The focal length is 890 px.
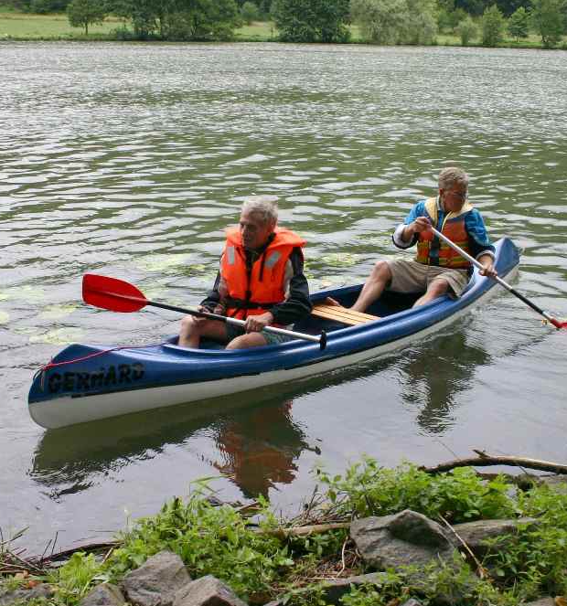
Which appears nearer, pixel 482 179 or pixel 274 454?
pixel 274 454

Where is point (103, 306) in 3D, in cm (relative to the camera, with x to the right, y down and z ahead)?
(-127, 3, 628)

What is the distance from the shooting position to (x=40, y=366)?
21.6 feet

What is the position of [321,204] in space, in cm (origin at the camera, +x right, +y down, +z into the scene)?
(51, -134, 1195)

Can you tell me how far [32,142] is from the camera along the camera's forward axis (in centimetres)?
1685

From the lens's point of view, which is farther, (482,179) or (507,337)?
(482,179)

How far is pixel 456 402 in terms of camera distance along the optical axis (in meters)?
6.34

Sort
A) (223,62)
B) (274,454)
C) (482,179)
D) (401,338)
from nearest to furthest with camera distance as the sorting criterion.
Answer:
(274,454)
(401,338)
(482,179)
(223,62)

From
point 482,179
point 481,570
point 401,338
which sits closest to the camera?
point 481,570

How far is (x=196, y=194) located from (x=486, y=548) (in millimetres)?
9355

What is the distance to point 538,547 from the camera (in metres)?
3.71

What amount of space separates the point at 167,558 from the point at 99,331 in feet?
13.0

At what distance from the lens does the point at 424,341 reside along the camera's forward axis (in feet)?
24.2

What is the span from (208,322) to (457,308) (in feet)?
7.67

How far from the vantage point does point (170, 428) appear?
588cm

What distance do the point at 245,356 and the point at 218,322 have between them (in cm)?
43

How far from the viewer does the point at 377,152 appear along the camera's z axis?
16.3 metres

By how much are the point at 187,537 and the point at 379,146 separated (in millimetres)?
13878

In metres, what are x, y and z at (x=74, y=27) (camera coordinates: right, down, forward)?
(-17.87, -23.55, 75.67)

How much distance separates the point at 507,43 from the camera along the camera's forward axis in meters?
75.9

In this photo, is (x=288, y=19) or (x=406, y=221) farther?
(x=288, y=19)

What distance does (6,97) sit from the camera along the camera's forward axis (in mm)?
24375

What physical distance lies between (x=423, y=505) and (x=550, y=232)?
7.40 metres
